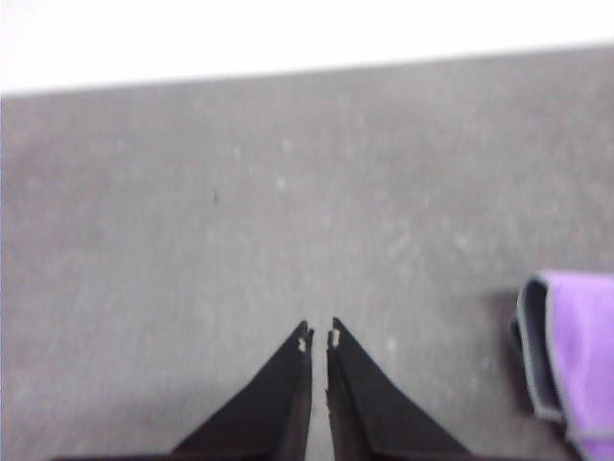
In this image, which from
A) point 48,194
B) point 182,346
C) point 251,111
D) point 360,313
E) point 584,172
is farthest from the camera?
point 251,111

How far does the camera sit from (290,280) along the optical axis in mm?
422

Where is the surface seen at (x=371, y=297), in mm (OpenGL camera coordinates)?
(49, -64, -410)

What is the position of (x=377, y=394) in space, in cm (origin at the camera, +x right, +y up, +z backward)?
(1.1, -3.2, -8.5)

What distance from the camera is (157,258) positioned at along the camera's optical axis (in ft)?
1.44

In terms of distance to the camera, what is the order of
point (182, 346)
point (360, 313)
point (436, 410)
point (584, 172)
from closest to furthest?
point (436, 410), point (182, 346), point (360, 313), point (584, 172)

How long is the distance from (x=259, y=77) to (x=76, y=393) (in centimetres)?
52.6

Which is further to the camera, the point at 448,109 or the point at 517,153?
the point at 448,109

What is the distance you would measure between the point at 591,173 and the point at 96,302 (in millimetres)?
576

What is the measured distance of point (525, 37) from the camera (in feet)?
2.50

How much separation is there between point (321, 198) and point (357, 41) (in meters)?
0.34

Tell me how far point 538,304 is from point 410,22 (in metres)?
0.52

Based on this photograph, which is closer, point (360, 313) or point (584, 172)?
point (360, 313)

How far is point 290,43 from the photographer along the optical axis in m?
0.69

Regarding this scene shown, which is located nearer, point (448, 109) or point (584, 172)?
point (584, 172)

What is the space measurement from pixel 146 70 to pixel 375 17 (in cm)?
36.3

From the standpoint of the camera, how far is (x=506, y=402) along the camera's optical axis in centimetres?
34.4

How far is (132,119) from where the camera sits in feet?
2.02

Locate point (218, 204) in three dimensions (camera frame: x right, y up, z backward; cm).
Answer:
(-11.6, 2.9, -49.7)

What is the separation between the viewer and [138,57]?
654 mm

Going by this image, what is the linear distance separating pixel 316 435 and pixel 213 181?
1.038 feet

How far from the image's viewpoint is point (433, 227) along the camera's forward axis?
0.48 metres

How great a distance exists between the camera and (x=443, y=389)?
350 millimetres
